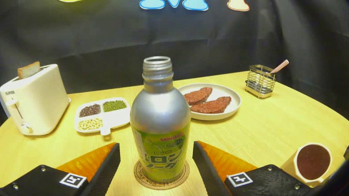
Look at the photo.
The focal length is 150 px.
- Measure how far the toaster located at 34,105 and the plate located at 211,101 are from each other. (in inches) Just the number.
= 18
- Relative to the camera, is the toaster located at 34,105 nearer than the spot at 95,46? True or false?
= true
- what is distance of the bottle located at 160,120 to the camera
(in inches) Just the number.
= 5
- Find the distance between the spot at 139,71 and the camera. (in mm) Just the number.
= 597
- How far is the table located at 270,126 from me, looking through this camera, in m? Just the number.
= 0.30
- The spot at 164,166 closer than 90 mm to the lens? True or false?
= false
